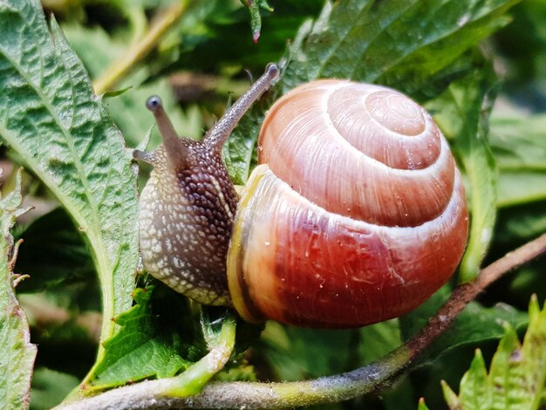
> Would you mind estimating how wide the snail shell seen at <346, 209> is? Tell me briefly.
1.9 cm or so.
> Tell me the distance between the camera and the green leaf seen at <473, 154>. Answer in a sentence.
The green leaf seen at <473, 154> sits about 7.8 cm away.
